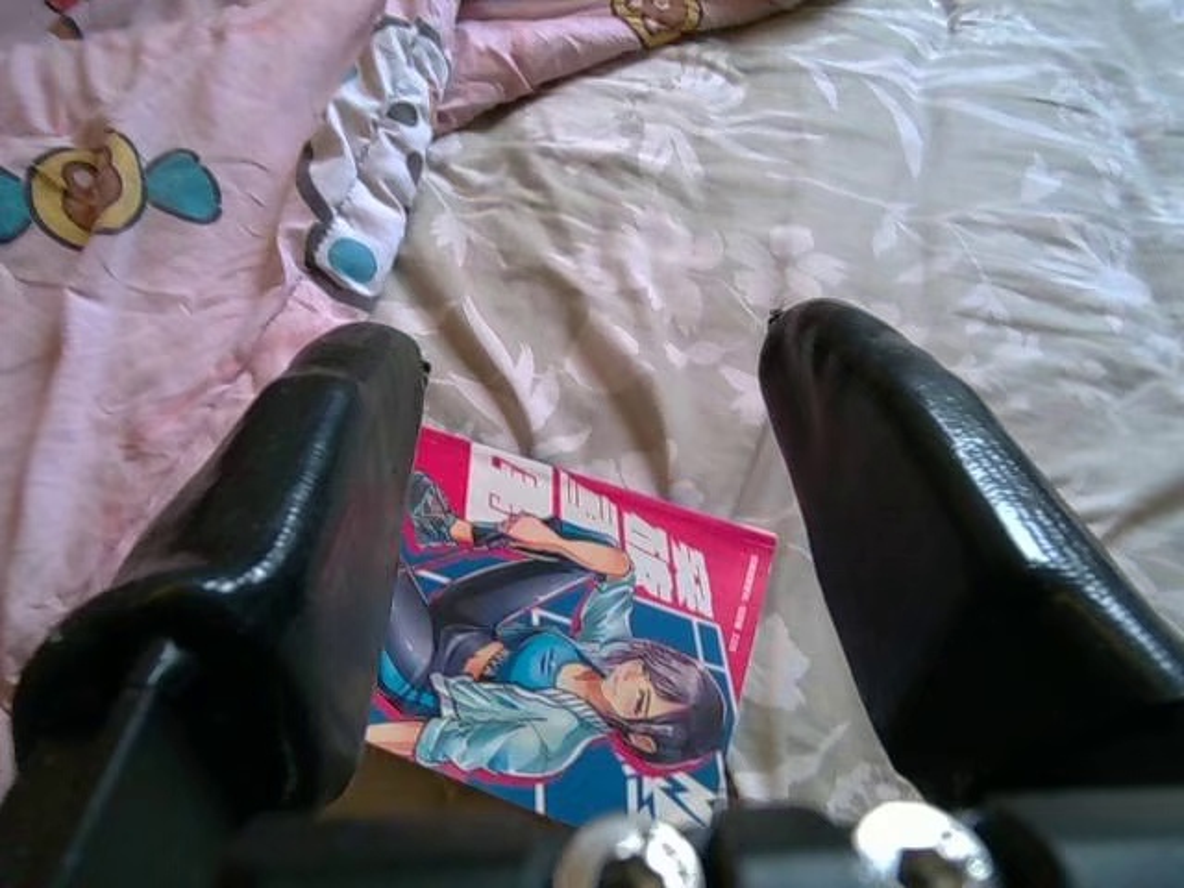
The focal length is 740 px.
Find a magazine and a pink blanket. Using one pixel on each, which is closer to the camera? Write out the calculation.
Magazine: at (574, 624), depth ~ 33.0 cm
Pink blanket: at (211, 158), depth ~ 44.0 cm
Depths: 33.0 < 44.0
Closer to the camera: magazine
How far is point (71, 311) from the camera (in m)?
0.394
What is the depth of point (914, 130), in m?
0.537
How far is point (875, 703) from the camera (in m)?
0.076
